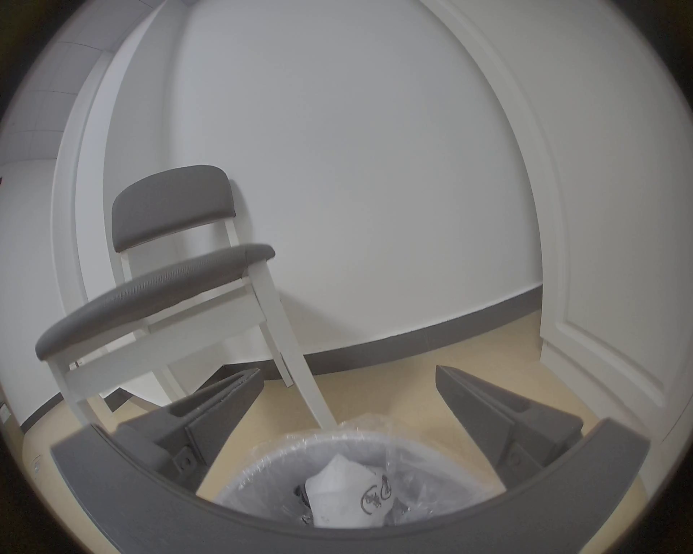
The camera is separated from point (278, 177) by 0.482 meters.
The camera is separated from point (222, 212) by 0.458 meters.
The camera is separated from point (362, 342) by 0.560 meters.
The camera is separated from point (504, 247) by 0.448 meters.
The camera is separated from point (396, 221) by 0.474 meters.
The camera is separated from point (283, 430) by 0.397 meters.
